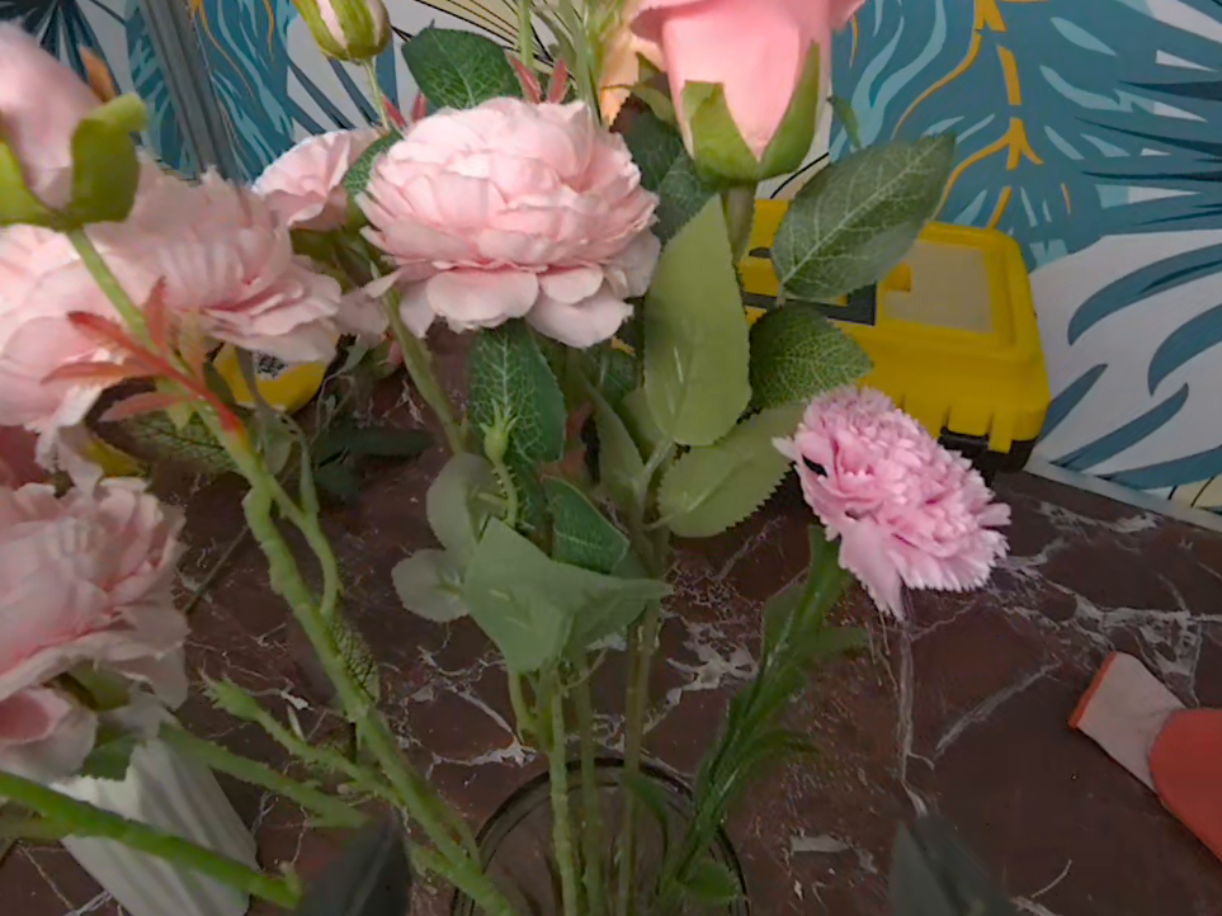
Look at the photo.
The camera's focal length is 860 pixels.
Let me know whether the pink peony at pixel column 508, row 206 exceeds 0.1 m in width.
no
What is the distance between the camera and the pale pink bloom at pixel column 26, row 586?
approximately 0.173 m
